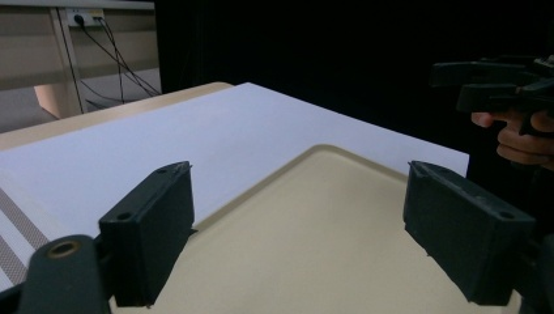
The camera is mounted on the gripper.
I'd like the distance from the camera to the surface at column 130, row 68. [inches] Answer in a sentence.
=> The surface at column 130, row 68 is at a depth of 64.8in.
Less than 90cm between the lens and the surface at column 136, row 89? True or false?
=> False
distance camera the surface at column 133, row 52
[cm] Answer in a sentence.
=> From where the picture was taken, the surface at column 133, row 52 is about 164.7cm away.
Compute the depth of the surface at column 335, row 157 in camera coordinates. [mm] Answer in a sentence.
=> Looking through the camera, the surface at column 335, row 157 is about 441mm away.
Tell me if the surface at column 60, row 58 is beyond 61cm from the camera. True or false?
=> True
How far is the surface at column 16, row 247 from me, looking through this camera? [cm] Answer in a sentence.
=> Along the camera's viewing axis, the surface at column 16, row 247 is 24.2cm out.
